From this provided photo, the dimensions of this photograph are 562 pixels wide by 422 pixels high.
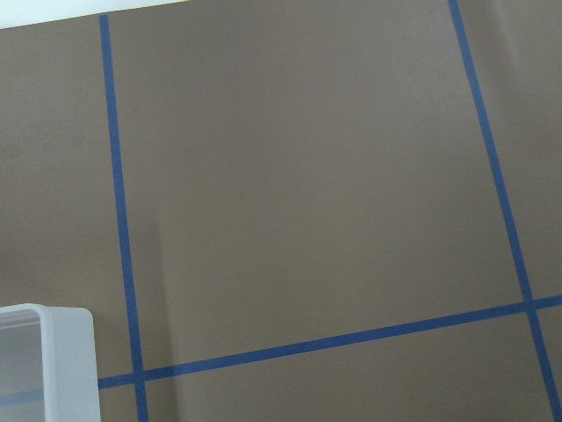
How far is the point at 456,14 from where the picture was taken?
1.565 ft

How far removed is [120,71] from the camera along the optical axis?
463 mm

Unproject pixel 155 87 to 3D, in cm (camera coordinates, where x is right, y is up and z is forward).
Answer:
(-14.1, 14.2, 46.0)

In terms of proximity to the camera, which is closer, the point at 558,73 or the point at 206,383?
the point at 206,383

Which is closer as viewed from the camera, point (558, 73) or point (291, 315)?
point (291, 315)

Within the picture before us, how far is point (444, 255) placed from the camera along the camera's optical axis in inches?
17.00

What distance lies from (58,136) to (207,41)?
0.198m

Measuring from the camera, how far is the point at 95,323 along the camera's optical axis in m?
0.417

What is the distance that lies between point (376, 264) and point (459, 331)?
10.8 centimetres

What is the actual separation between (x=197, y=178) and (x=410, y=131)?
0.241 meters

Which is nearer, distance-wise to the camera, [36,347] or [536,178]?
[36,347]

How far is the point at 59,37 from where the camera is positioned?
0.469 metres

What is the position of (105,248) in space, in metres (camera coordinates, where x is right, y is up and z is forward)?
(-0.185, -0.037, 0.430)

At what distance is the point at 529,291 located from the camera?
1.398 feet

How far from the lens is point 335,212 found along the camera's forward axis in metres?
0.439

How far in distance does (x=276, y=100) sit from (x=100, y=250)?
9.81 inches

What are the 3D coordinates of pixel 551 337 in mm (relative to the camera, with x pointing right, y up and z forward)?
(277, -127, 418)

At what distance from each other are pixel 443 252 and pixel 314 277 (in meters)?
0.139

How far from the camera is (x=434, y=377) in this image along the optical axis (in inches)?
16.21

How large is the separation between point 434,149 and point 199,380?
1.139 feet

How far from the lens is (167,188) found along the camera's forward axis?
1.448 feet
